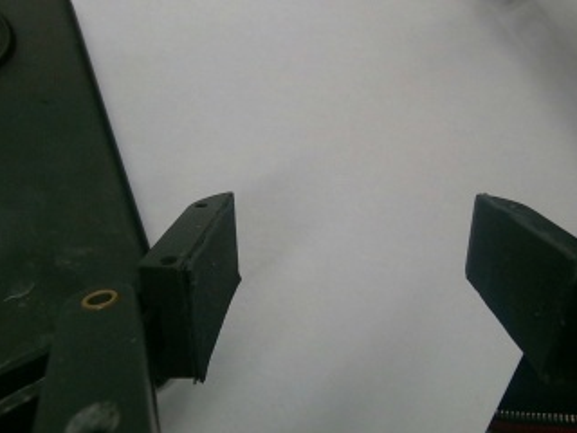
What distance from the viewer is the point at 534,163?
0.825ft

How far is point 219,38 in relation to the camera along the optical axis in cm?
19.5

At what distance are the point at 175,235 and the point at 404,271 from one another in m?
0.13

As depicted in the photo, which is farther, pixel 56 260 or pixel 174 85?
pixel 174 85

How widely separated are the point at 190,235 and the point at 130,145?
91 millimetres

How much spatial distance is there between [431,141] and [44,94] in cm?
18.7

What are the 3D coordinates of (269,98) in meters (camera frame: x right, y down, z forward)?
(-0.009, -0.058, 0.191)

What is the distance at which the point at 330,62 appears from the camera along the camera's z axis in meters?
0.22

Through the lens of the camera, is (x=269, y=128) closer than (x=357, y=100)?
Yes

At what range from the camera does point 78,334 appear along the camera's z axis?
2.49 inches

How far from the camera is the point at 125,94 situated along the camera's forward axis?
0.540ft

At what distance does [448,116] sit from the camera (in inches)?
9.32

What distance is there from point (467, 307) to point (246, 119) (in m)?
0.14

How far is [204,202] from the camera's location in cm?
10.2

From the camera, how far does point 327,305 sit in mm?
160

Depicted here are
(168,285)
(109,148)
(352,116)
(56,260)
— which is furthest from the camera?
(352,116)

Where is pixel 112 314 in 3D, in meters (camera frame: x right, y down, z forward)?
(-0.030, 0.017, 0.068)
